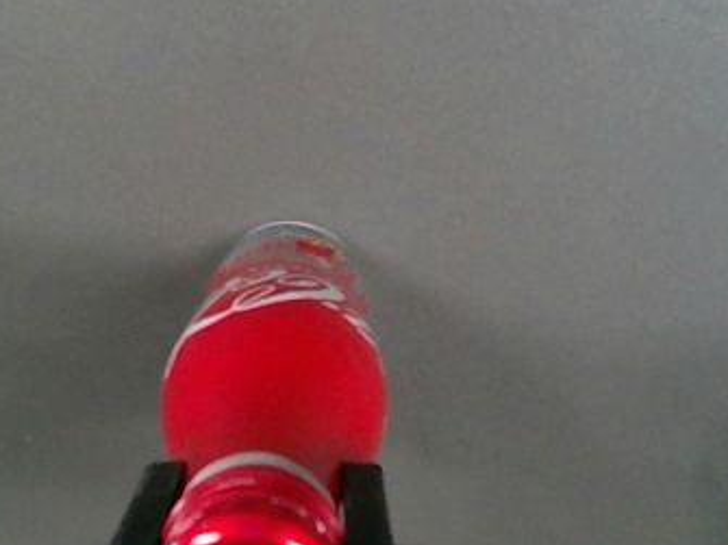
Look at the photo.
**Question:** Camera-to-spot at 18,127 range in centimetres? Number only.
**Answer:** 27.6

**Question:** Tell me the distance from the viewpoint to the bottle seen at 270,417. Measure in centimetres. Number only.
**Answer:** 15.3

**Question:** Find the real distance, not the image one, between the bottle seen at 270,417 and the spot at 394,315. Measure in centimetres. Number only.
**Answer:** 14.9

